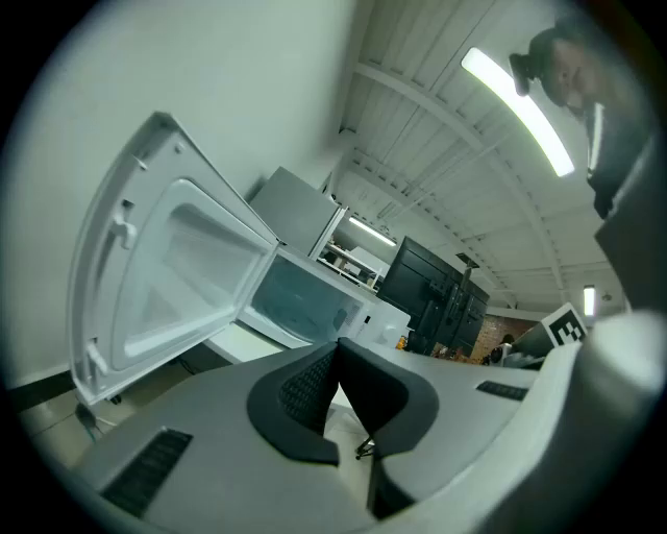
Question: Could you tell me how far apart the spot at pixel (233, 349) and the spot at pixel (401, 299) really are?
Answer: Roughly 118.9 cm

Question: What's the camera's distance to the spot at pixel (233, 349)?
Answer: Roughly 28.3 cm

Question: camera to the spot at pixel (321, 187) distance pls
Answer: Roughly 162.9 cm

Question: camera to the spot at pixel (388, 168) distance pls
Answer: Roughly 201.5 cm

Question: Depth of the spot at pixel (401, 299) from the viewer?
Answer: Roughly 119.7 cm

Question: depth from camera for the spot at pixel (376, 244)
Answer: Roughly 323.9 cm

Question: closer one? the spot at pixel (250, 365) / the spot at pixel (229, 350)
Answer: The spot at pixel (250, 365)

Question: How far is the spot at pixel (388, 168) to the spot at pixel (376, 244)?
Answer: Roughly 156.5 cm

